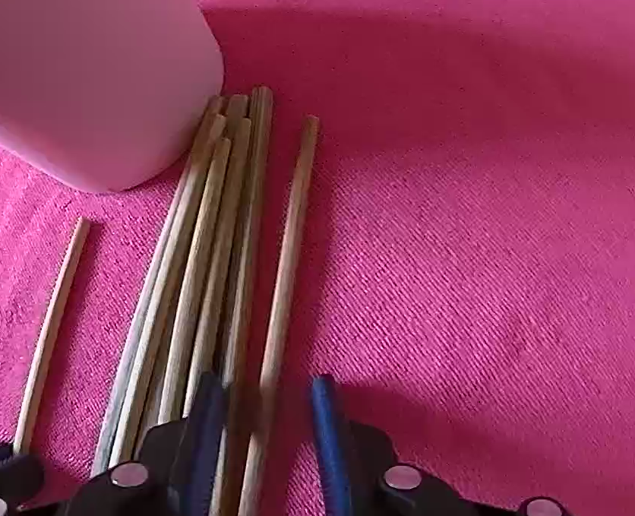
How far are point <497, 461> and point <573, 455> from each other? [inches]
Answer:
approx. 0.9 inches
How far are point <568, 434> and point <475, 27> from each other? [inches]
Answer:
approx. 5.2 inches
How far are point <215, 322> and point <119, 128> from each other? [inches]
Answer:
approx. 2.4 inches
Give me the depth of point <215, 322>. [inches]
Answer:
approx. 5.1 inches
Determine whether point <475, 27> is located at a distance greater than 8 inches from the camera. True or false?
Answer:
false
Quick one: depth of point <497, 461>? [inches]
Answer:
approx. 4.5 inches
